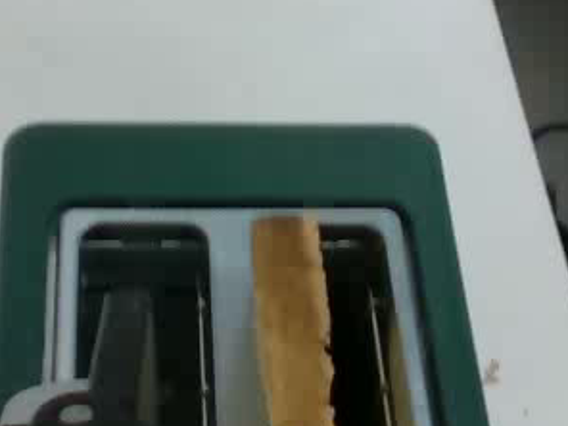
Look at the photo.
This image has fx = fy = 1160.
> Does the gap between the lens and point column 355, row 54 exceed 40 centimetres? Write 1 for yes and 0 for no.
1
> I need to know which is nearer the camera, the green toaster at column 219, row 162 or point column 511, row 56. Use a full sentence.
Between the green toaster at column 219, row 162 and point column 511, row 56, the one more in the foreground is the green toaster at column 219, row 162.
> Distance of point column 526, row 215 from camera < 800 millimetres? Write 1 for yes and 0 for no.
1
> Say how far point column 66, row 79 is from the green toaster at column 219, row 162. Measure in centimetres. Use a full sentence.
In the real scene, point column 66, row 79 and the green toaster at column 219, row 162 are separated by 23.6 centimetres, point to point.
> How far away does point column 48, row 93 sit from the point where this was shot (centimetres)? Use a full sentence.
Along the camera's viewing axis, point column 48, row 93 is 53.1 centimetres out.
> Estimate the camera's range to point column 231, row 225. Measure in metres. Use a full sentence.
Looking through the camera, point column 231, row 225 is about 0.311 metres away.
